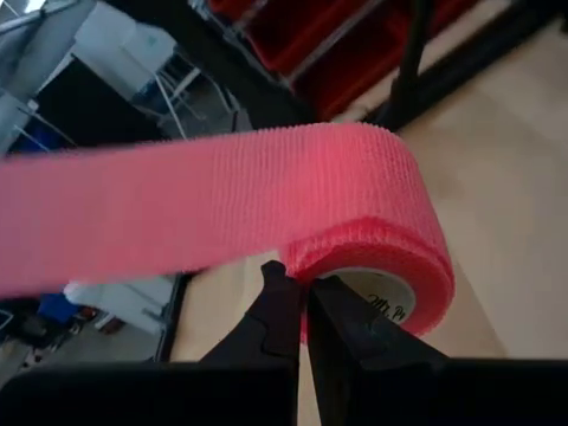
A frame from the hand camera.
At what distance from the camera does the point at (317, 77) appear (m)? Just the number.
1.92
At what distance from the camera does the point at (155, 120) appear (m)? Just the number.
4.98
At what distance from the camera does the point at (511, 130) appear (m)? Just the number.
0.43
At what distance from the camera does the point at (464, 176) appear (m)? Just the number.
0.43
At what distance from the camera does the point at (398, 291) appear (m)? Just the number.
0.11
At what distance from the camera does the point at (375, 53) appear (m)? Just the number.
1.85
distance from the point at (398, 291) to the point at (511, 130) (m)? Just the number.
0.40
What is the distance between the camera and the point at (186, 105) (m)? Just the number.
5.15
